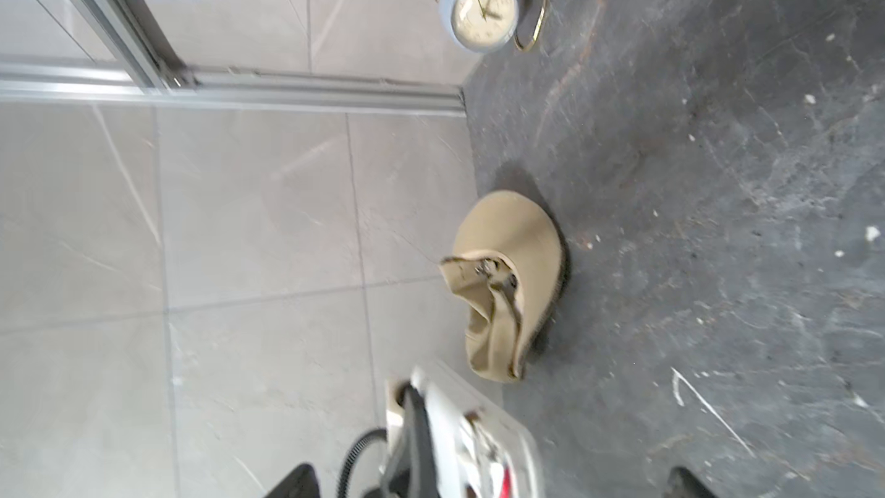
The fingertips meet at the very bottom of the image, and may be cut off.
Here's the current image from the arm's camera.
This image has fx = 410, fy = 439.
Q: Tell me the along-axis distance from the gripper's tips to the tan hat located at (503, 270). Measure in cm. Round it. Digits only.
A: 40
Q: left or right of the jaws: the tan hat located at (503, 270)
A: right
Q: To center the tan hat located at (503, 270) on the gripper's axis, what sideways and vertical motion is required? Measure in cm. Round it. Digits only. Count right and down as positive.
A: [2, 17]
